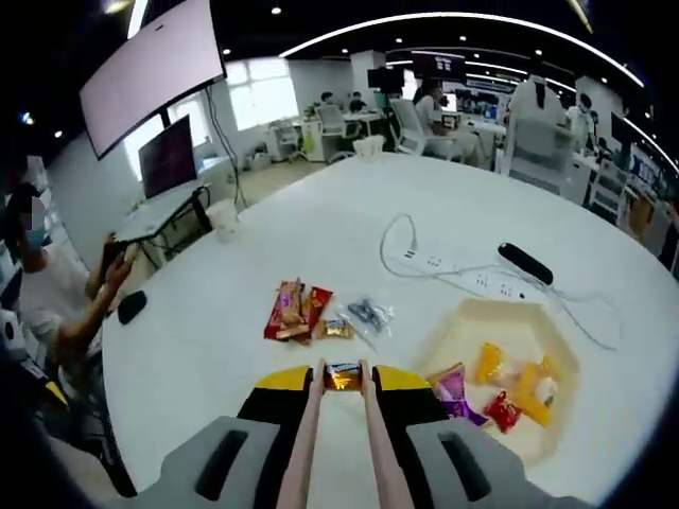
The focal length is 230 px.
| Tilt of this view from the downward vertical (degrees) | 52 degrees |
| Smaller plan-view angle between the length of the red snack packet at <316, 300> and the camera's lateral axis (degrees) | 69 degrees |
